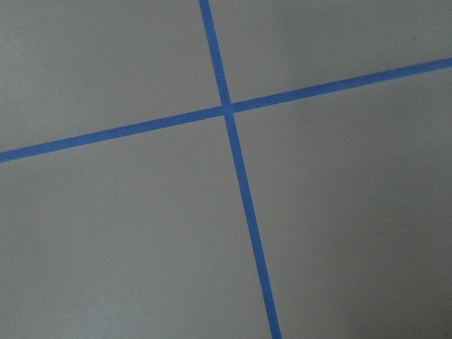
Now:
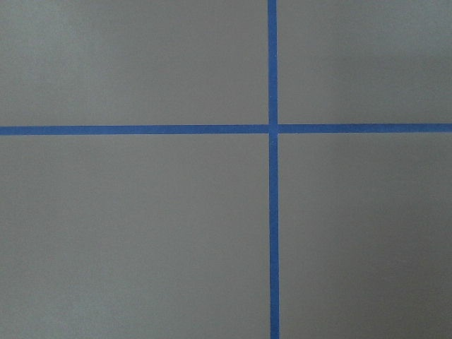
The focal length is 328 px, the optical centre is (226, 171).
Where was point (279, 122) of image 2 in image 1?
[232, 101]
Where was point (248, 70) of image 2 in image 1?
[187, 51]
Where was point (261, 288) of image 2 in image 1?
[250, 278]
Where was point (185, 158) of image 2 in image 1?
[140, 160]
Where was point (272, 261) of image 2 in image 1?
[255, 248]
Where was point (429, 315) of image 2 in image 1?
[425, 268]
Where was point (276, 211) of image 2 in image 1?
[248, 195]
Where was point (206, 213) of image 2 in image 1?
[176, 213]
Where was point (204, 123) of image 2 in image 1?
[153, 119]
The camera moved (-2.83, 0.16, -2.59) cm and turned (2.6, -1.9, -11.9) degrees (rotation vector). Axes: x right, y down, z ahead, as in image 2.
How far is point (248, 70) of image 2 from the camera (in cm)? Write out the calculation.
In image 1: (187, 51)
Lens distortion: small
Corrected for the turn = (187, 51) rotated by (-2.6, 1.9, 11.9) degrees = (222, 64)
Parallax in x = 222 − 248 = -26 px
Pixels from centre = 222 − 226 = -4 px
Depth = (focal length × move right − pixels from centre × move ahead) / parallax = (328 × (-2.83) − (-4) × (-2.59)) / (-26) = (-928.24 − 10.36) / (-26) = -938.6 / (-26) = 36.1 cm
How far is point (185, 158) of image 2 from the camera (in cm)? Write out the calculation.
In image 1: (140, 160)
Lens distortion: small
Corrected for the turn = (140, 160) rotated by (-2.6, 1.9, 11.9) degrees = (154, 159)
Parallax in x = 154 − 185 = -31 px
Pixels from centre = 154 − 226 = -72 px
Depth = (focal length × move right − pixels from centre × move ahead) / parallax = (328 × (-2.83) − (-72) × (-2.59)) / (-31) = (-928.24 − 186.48) / (-31) = -1114.72 / (-31) = 36.0 cm
